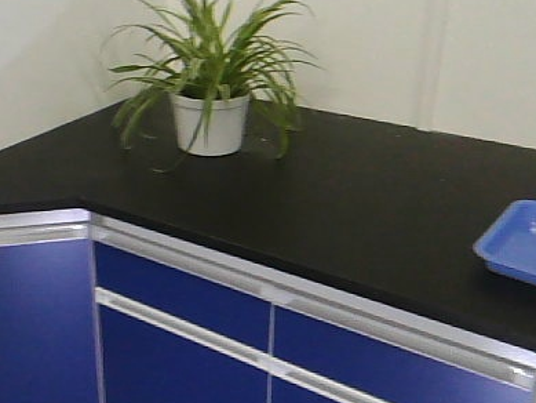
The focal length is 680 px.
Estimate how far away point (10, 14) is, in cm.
147.2
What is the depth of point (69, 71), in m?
1.666
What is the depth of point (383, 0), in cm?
150.9
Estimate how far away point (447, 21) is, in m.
1.462
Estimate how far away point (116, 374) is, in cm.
133.9
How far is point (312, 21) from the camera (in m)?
1.599
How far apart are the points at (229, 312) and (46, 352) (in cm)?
47.2
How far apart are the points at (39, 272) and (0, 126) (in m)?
0.387
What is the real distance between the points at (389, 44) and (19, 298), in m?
0.976
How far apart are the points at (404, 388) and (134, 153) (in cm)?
72.0
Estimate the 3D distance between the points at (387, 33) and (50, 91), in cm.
79.9
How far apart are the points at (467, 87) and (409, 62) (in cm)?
13.6
